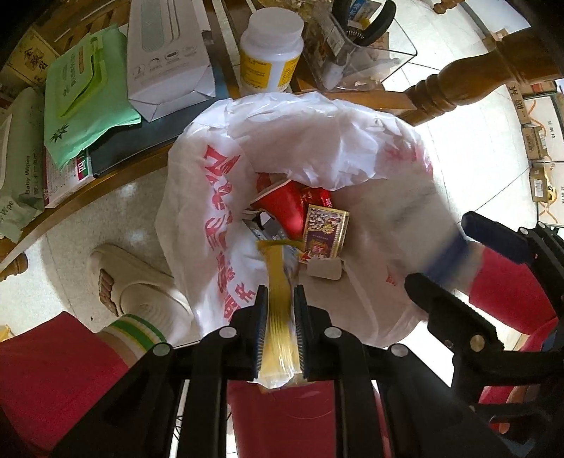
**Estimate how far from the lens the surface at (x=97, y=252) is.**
Somewhere near 27.8 cm.

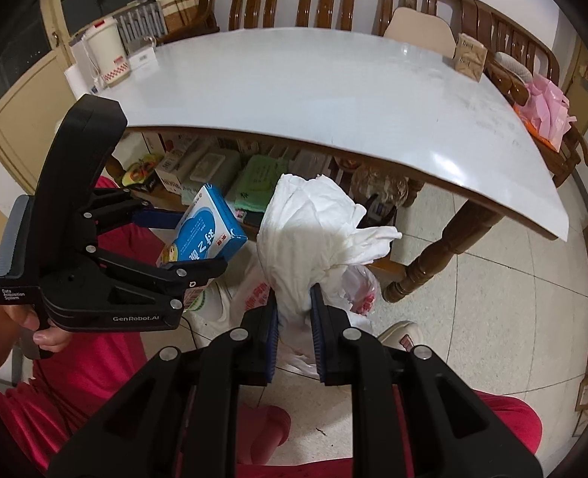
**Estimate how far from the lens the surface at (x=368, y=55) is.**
Somewhere near 26.3 cm.

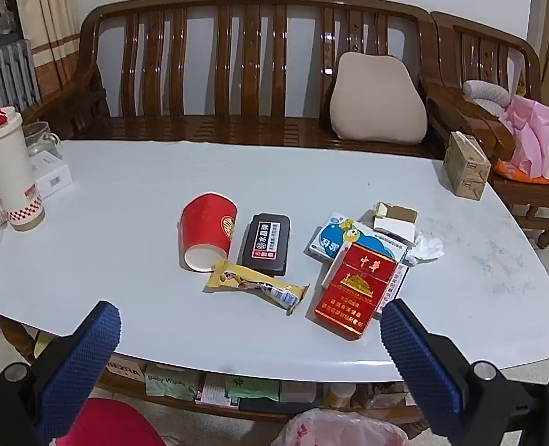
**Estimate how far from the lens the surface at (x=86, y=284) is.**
Somewhere near 35.7 cm.

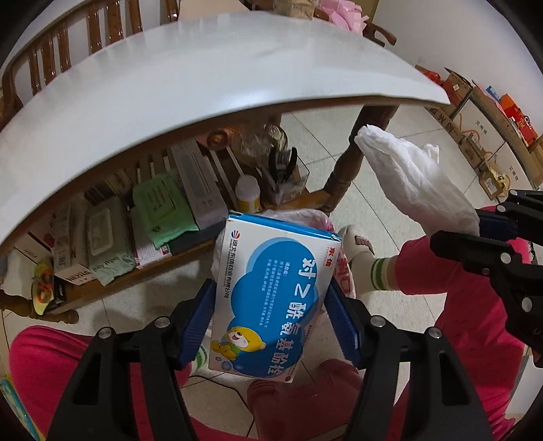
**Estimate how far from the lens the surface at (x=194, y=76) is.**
Somewhere near 10.8 cm.

